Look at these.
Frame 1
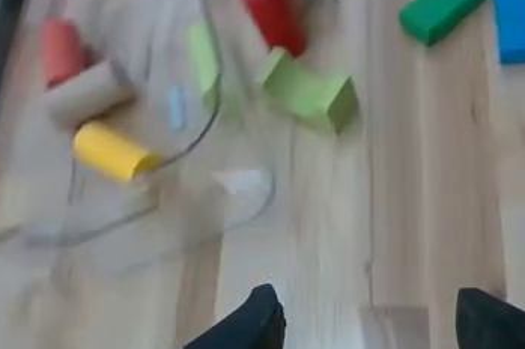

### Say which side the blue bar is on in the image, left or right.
right

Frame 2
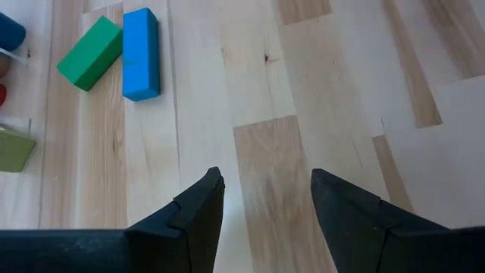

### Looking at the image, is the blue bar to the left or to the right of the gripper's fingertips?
left

